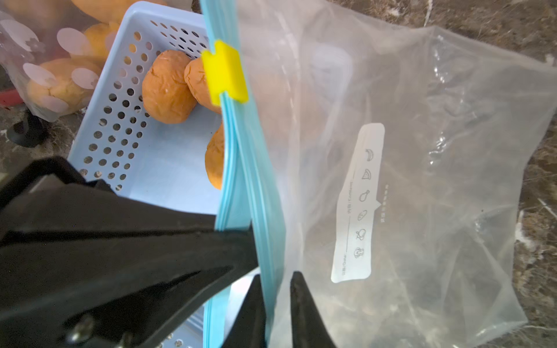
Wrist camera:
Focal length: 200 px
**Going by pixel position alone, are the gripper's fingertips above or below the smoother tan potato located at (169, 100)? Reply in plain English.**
In the photo, the gripper's fingertips are below the smoother tan potato located at (169, 100).

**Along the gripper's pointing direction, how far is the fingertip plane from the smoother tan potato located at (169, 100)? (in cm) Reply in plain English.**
The remaining forward travel before the fingers are even with the smoother tan potato located at (169, 100) is 18.3 cm.

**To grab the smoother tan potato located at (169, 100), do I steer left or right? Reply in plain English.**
In this image, the smoother tan potato located at (169, 100) sits on the gripper's left.

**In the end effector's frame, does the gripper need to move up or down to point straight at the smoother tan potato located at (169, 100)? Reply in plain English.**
In gripper coordinates, pointing straight at the smoother tan potato located at (169, 100) requires the gripper to move up.

